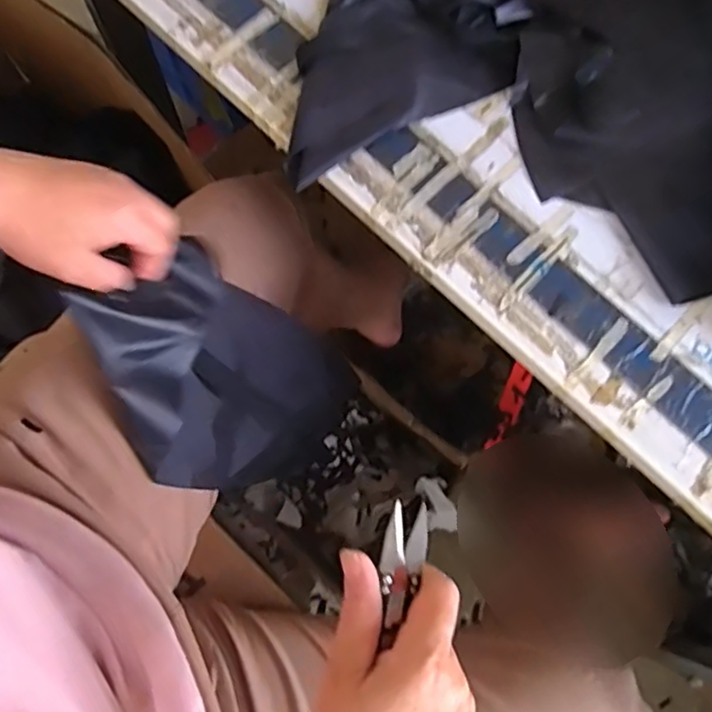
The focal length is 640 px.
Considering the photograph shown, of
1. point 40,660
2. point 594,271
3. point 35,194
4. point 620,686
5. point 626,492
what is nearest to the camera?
point 40,660

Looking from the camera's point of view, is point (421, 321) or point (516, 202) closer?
point (516, 202)

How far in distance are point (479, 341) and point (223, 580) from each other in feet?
1.90

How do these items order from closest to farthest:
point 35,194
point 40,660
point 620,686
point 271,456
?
point 40,660 < point 35,194 < point 620,686 < point 271,456

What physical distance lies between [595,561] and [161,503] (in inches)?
27.34

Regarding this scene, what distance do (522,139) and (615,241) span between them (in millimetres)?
105

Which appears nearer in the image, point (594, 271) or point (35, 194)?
point (35, 194)

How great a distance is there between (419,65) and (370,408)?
2.190ft

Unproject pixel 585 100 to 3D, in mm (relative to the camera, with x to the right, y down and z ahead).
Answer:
(175, -195, 489)

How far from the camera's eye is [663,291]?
1.528 feet

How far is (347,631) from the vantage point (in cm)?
31.5

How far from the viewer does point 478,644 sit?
53.9cm

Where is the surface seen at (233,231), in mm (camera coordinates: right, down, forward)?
(-106, -108, 557)

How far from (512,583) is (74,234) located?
85.1 cm

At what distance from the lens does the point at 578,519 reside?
97.5 cm

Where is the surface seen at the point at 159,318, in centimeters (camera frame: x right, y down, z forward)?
(-15.5, -3.0, 50.7)

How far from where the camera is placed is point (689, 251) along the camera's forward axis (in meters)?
0.47

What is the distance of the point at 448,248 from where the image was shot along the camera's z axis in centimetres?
47.1

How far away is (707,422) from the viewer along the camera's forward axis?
0.44 metres

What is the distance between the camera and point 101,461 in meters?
0.49

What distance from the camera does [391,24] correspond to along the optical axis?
1.659 feet

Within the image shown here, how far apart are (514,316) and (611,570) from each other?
0.64 meters

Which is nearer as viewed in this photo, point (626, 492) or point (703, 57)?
point (703, 57)
